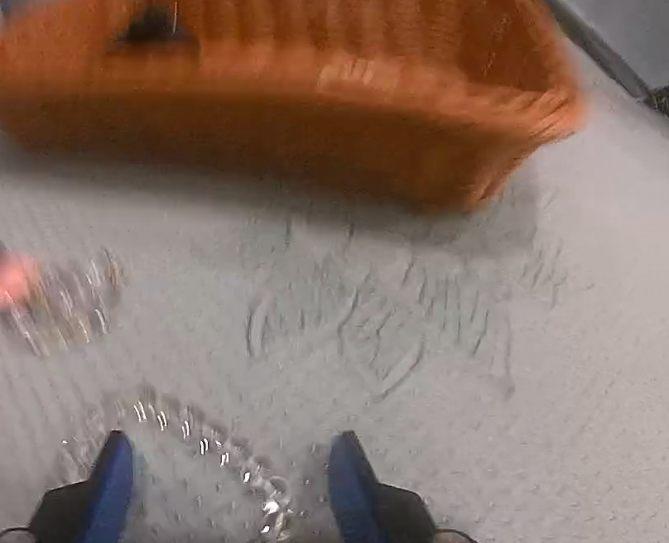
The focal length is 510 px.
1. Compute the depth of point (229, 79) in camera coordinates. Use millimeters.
150 mm
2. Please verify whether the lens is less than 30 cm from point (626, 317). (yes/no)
yes
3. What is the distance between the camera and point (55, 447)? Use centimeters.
12.1 cm
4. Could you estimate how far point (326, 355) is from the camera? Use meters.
0.151 m
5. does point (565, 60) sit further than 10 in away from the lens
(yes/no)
no
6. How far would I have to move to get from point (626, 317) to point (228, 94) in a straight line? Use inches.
6.5 in
